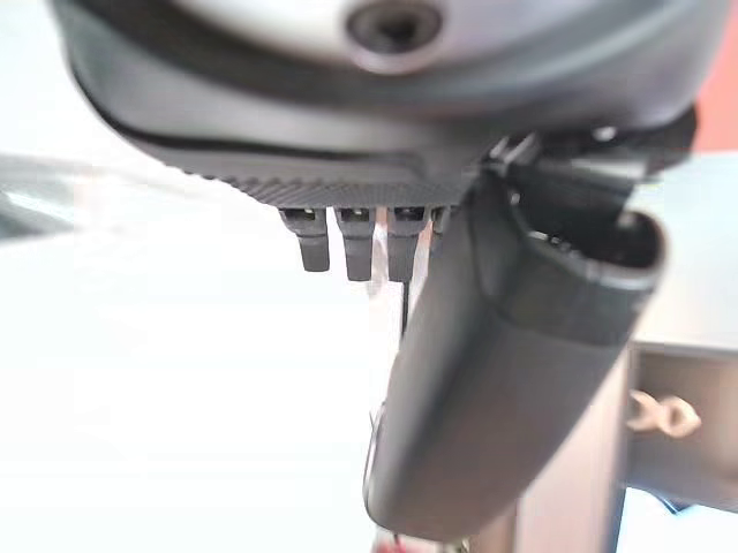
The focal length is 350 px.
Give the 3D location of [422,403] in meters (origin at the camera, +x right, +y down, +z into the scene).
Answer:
(0.007, 0.022, 0.069)

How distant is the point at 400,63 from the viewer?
44 millimetres

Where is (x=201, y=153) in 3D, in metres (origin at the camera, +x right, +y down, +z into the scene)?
(-0.032, -0.023, 0.059)

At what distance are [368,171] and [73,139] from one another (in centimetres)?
25.3

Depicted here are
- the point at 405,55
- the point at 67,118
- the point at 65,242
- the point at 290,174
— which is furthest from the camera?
the point at 67,118

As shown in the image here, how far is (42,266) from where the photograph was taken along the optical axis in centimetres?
16.2

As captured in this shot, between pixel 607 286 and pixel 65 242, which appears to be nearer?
pixel 607 286

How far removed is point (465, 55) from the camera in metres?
0.04

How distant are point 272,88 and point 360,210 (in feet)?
0.26

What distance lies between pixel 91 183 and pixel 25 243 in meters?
0.04

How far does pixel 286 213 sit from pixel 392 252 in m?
0.06

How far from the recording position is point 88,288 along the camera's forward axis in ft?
0.59

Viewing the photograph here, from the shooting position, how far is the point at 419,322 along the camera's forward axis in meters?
0.07

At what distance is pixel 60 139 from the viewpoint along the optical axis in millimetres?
210

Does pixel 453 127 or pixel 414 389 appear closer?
pixel 453 127

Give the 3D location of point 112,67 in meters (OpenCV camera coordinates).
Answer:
(-0.037, -0.030, 0.046)

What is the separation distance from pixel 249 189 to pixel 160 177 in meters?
0.17

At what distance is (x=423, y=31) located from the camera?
0.137 ft

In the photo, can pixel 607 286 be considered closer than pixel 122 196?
Yes

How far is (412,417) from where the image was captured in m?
0.07

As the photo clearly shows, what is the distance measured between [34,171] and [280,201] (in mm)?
155

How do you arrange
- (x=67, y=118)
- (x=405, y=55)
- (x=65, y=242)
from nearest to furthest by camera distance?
(x=405, y=55)
(x=65, y=242)
(x=67, y=118)

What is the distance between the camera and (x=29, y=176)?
0.15m
